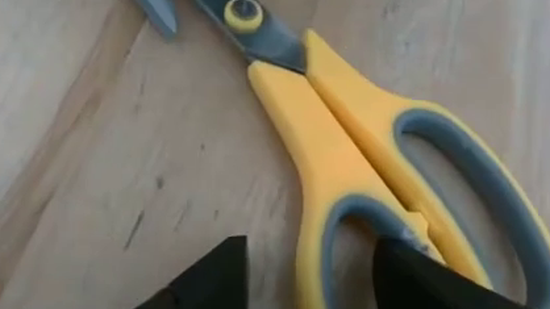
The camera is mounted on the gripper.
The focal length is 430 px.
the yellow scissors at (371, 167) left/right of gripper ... right
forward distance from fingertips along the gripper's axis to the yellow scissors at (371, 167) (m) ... 0.005
